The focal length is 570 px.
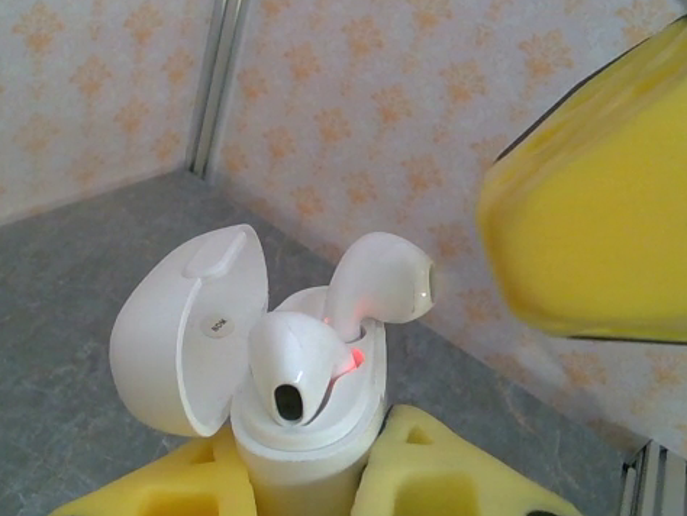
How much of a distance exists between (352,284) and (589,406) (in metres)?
0.73

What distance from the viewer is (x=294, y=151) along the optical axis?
0.82 m

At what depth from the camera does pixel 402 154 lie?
0.74m

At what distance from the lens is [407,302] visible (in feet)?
0.29

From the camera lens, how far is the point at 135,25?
66.8 cm

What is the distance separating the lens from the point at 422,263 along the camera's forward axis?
0.09 meters

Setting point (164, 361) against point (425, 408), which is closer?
point (164, 361)

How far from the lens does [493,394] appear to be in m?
0.68

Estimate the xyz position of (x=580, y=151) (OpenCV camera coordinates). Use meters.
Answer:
(0.027, -0.012, 0.067)

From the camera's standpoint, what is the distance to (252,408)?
76 millimetres

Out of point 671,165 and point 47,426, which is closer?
point 671,165

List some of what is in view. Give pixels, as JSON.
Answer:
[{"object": "white case", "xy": [189, 350]}]

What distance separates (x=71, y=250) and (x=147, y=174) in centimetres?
21.5

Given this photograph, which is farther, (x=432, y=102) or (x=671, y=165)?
(x=432, y=102)

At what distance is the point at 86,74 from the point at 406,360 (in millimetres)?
507

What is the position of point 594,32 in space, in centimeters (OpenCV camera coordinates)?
(25.4, -22.9, 58.6)

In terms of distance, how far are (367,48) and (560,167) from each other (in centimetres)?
68.9

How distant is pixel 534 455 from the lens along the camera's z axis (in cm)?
62.4
